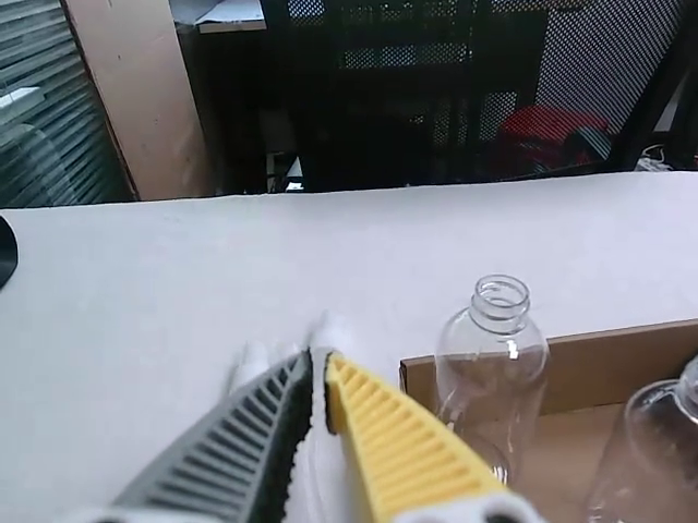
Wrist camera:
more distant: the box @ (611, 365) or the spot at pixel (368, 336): the spot at pixel (368, 336)
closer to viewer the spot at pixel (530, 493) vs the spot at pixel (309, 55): the spot at pixel (530, 493)
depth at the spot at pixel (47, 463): 0.277 m
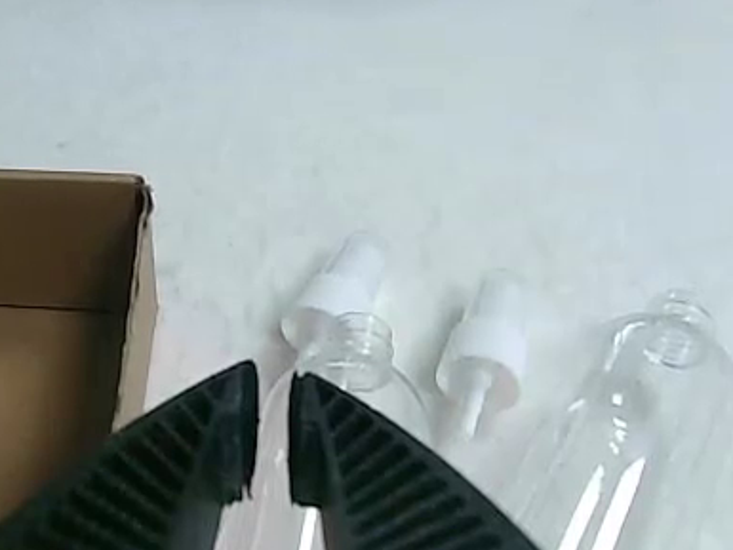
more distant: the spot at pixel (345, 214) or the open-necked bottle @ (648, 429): the spot at pixel (345, 214)
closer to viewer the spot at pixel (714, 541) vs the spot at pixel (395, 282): the spot at pixel (714, 541)
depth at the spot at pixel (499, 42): 0.428 m
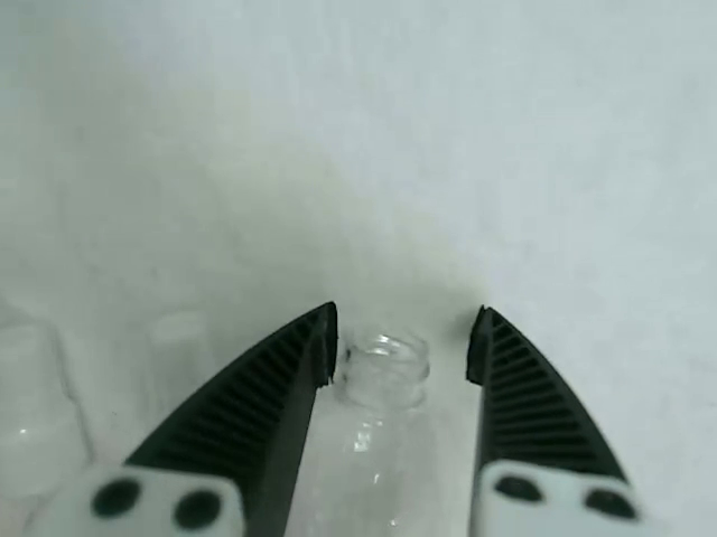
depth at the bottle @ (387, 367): 0.149 m
